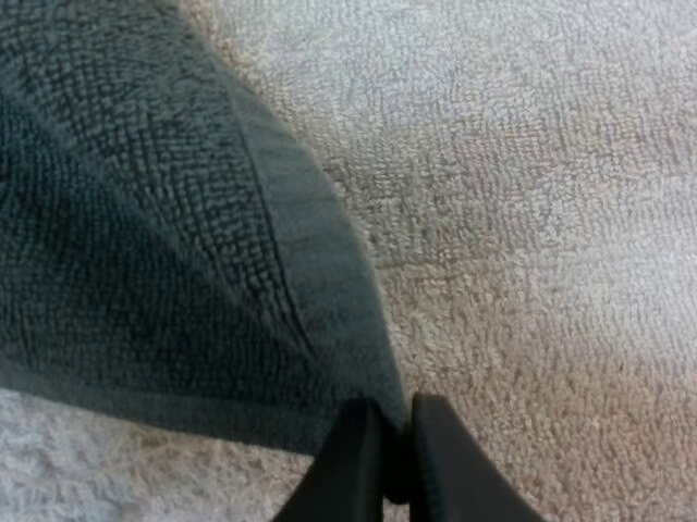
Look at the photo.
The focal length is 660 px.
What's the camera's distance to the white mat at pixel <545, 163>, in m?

0.189m

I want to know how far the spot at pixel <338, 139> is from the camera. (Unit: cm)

18.4cm

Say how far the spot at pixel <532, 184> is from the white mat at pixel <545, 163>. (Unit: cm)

0.7cm

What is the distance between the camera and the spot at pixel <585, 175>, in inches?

7.5in

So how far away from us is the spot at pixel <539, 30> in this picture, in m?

0.191m

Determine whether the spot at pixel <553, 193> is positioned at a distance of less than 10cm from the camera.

No

